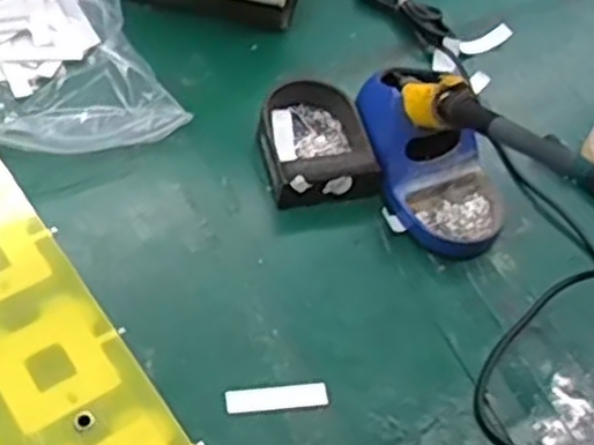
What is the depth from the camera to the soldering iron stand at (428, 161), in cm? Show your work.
Edge pixels: (390, 67), (463, 259)
Physical size across the view ≈ 14.9 cm
Size in pixels = √((463 − 390)² + (259 − 67)²) = 205 px
Focal length ≈ 840 px
Depth = focal length × physical size ÷ size in pixels = 840 × 14.9 ÷ 205 = 61.1 cm
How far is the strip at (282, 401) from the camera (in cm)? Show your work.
Edge pixels: (225, 403), (328, 394)
Physical size across the view ≈ 6.6 cm
Size in pixels = √((328 − 225)² + (403 − 394)²) = 103 px
Depth = focal length × physical size ÷ size in pixels = 840 × 6.6 ÷ 103 = 53.8 cm
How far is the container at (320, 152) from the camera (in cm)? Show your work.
Edge pixels: (310, 79), (310, 205)
Physical size across the view ≈ 9.4 cm
Size in pixels = 205 − 79 = 126 px
Depth = focal length × physical size ÷ size in pixels = 840 × 9.4 ÷ 126 = 62.7 cm
